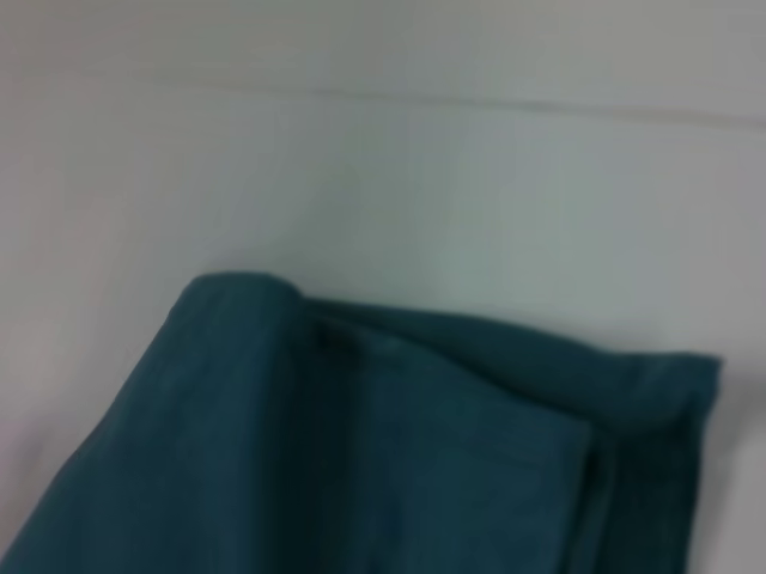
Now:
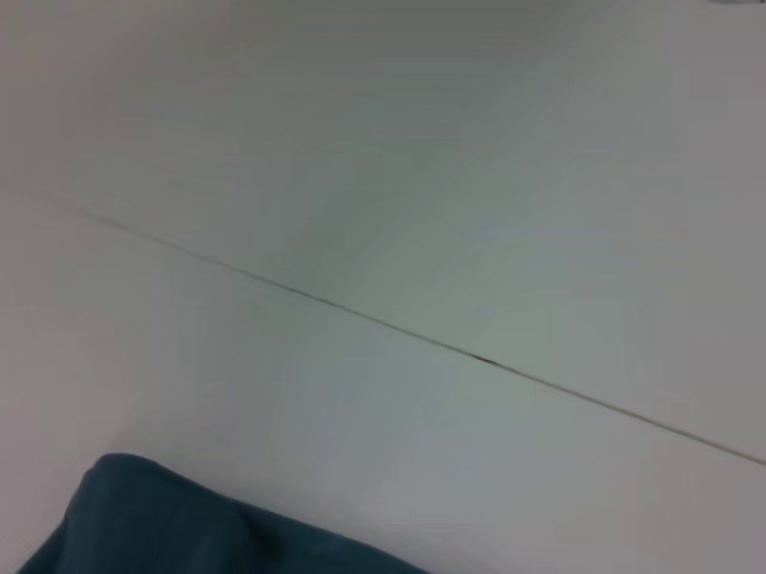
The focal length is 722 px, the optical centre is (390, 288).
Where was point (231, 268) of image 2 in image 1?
[255, 82]
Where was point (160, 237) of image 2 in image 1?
[181, 71]
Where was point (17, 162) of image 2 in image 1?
[33, 40]
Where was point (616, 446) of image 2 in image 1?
[687, 146]
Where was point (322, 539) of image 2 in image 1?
[398, 311]
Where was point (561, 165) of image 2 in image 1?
out of view
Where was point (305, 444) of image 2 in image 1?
[364, 231]
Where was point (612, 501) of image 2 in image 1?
[687, 203]
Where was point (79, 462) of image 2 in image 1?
[166, 298]
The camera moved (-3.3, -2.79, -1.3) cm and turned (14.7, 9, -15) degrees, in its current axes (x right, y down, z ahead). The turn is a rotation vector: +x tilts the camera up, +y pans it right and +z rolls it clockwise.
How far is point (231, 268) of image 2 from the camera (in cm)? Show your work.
Match in image 1: (255, 82)
Lens distortion: small
Corrected for the turn = (255, 82) rotated by (-14.7, -9, 15) degrees = (177, 225)
Shift in x = 177 - 231 = -54 px
Pixels from centre = 177 - 390 = -213 px
Depth = (focal length * move right - pixels from centre * move ahead) / shift = (722 * (-3.3) - (-213) * (-1.3)) / (-54) = (-2382.6 - 276.9) / (-54) = -2659.5 / (-54) = 49.2 cm
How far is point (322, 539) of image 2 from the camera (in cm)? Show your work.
Match in image 1: (398, 311)
Lens distortion: small
Corrected for the turn = (398, 311) rotated by (-14.7, -9, 15) degrees = (251, 488)
Shift in x = 251 - 322 = -71 px
Pixels from centre = 251 - 390 = -139 px
Depth = (focal length * move right - pixels from centre * move ahead) / shift = (722 * (-3.3) - (-139) * (-1.3)) / (-71) = (-2382.6 - 180.7) / (-71) = -2563.3 / (-71) = 36.1 cm
